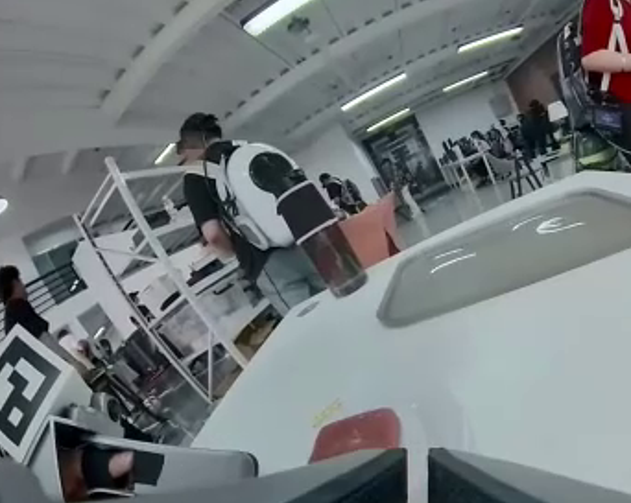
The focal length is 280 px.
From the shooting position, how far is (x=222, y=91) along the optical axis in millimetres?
3444

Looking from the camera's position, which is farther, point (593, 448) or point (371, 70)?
point (371, 70)

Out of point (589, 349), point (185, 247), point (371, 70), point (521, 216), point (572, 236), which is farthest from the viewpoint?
point (371, 70)

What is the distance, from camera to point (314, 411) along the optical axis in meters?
0.258

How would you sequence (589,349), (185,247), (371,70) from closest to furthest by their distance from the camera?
(589,349), (185,247), (371,70)

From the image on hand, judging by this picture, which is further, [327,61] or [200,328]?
[327,61]

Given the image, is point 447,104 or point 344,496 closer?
point 344,496

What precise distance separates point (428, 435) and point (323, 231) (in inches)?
16.91

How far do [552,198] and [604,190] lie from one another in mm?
102

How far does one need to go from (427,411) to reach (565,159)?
398.5 cm

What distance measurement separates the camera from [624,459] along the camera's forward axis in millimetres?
50

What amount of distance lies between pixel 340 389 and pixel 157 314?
7.080 feet

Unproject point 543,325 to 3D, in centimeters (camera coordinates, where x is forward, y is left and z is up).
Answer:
(16.2, -17.4, -5.2)

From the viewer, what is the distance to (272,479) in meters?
0.067

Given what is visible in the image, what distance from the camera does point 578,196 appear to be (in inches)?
13.20

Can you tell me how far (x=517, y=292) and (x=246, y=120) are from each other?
4465mm

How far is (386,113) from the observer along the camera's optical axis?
532.5cm

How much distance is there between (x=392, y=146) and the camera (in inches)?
203.16

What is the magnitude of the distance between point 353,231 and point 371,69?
4.030 metres

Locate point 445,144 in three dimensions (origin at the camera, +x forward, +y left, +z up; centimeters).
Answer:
(501.4, -237.0, 219.3)

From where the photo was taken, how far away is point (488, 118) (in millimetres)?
4757

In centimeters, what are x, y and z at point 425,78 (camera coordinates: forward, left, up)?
(492.1, -186.1, 347.6)

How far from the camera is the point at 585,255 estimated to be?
0.646 feet
